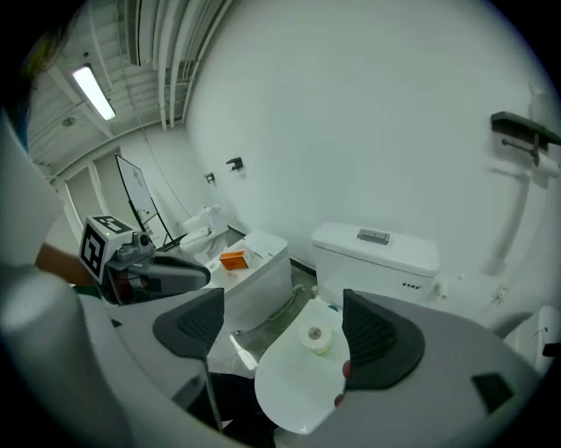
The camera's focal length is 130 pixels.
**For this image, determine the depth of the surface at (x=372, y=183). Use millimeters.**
508 millimeters.

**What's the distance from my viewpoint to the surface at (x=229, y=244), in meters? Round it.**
2.08 meters.

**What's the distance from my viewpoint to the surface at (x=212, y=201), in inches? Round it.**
110 inches.

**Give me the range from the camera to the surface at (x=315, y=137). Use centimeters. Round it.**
61 centimeters.

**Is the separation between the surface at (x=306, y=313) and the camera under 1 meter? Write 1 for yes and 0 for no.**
1

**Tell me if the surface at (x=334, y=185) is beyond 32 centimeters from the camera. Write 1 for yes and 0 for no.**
1

